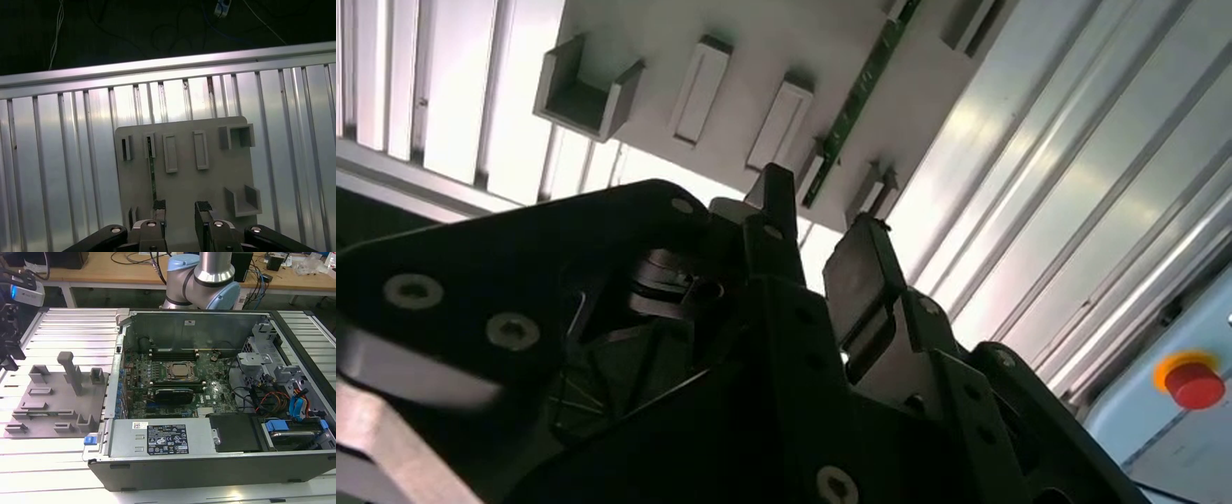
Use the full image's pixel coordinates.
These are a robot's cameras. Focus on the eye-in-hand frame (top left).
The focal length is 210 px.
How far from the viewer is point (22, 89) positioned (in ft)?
1.060

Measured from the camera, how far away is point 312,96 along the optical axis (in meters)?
0.340

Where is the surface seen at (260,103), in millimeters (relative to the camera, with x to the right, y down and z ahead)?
(152, -42, 337)

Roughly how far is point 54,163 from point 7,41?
1207 mm

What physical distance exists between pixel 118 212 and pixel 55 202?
3.92 inches

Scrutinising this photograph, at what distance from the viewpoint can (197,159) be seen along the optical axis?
0.314m

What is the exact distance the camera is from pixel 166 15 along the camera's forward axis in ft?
3.778

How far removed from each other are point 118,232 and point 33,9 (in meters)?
1.463

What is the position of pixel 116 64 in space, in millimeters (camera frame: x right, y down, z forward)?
(-80, -103, 330)

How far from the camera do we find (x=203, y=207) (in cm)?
14.3

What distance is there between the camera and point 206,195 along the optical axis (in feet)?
1.048

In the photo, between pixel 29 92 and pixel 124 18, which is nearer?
pixel 29 92

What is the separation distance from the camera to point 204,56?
1.097ft

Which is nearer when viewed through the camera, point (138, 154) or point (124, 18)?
point (138, 154)

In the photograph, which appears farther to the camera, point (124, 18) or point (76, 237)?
point (124, 18)

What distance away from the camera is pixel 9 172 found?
31.9 centimetres

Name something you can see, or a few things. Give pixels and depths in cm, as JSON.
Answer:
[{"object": "grey holder tray", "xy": [210, 131], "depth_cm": 32.3}, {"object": "slatted table", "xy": [63, 157], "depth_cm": 32.3}]

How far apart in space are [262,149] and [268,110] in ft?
0.209
